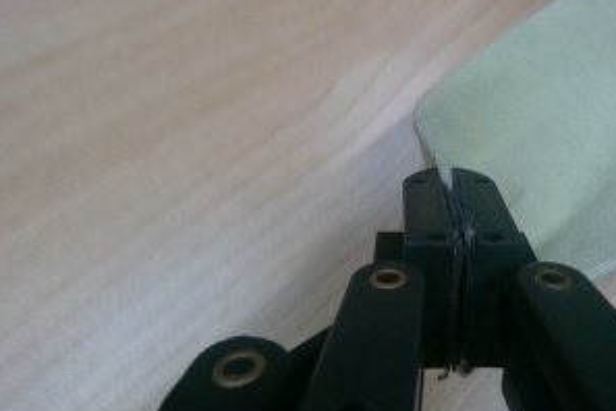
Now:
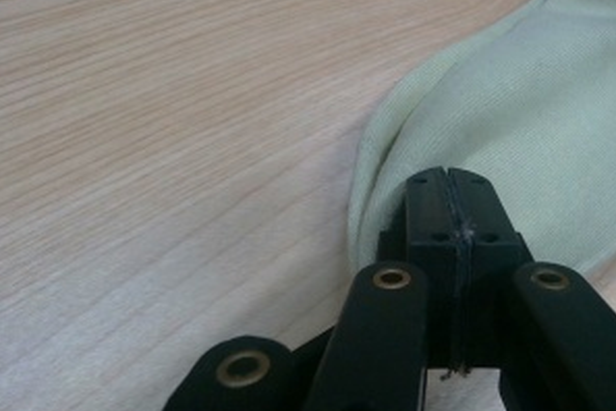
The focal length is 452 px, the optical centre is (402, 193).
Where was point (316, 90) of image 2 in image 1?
[216, 121]
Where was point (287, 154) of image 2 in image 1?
[188, 182]
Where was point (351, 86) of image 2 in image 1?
[248, 114]
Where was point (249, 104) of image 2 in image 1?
[158, 141]
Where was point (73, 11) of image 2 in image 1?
[12, 74]
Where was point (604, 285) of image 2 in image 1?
hidden
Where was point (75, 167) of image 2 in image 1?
[14, 209]
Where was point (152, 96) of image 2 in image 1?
[77, 143]
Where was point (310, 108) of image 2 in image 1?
[210, 139]
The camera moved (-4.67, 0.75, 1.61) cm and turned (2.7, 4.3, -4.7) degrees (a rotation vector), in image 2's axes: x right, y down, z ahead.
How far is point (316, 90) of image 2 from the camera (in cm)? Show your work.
Same point in image 1: (216, 121)
Lens distortion: small
Without the rotation = (216, 121) rotated by (-2.7, -4.3, 4.7) degrees = (183, 124)
Shift in x = 183 - 316 = -133 px
Pixels from centre = 183 - 402 = -219 px
Depth = (focal length · move right - pixels from centre · move ahead) / shift = (452 · (-4.67) - (-219) · 1.61) / (-133) = (-2110.84 - (-352.59)) / (-133) = -1758.25 / (-133) = 13.2 cm
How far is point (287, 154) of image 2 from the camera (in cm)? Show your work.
Same point in image 1: (188, 182)
Lens distortion: small
Without the rotation = (188, 182) rotated by (-2.7, -4.3, 4.7) degrees = (146, 184)
Shift in x = 146 - 287 = -141 px
Pixels from centre = 146 - 402 = -256 px
Depth = (focal length · move right - pixels from centre · move ahead) / shift = (452 · (-4.67) - (-256) · 1.61) / (-141) = (-2110.84 - (-412.16)) / (-141) = -1698.68 / (-141) = 12.0 cm
